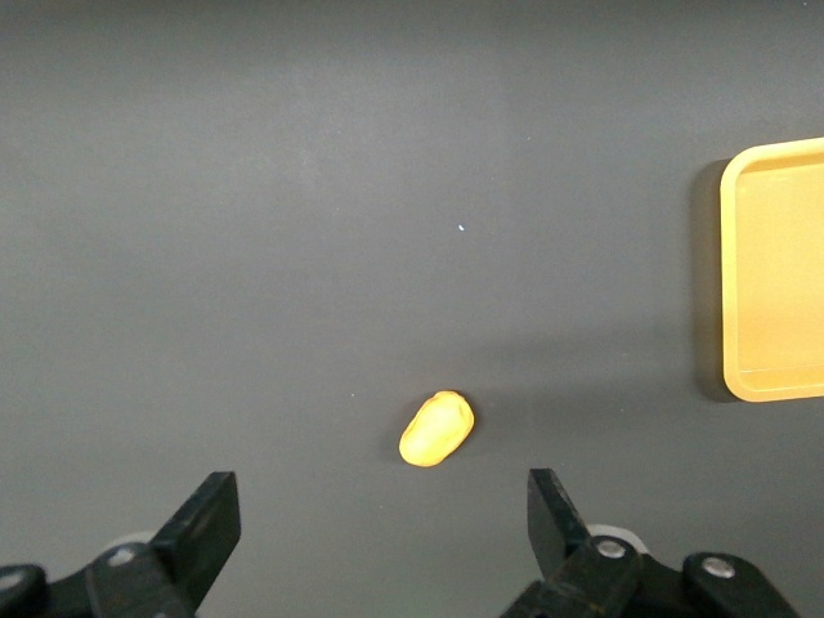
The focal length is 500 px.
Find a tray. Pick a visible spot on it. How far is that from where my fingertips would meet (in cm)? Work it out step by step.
Where the fingertips would meet: at (384, 503), depth ≈ 16.4 cm
Tray: at (770, 183), depth ≈ 51.1 cm
Ahead = object depth − fingertip depth = 51.1 − 16.4 = 34.7 cm
Right of the fingertips ≈ 37.7 cm
Down from the fingertips ≈ -19.8 cm
Distance = √(ahead² + right² + down²) = √(34.7² + 37.7² + (-19.8)²) = 54.9 cm
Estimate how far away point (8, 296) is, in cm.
57.7
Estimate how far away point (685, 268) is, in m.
0.532
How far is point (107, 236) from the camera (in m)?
0.557
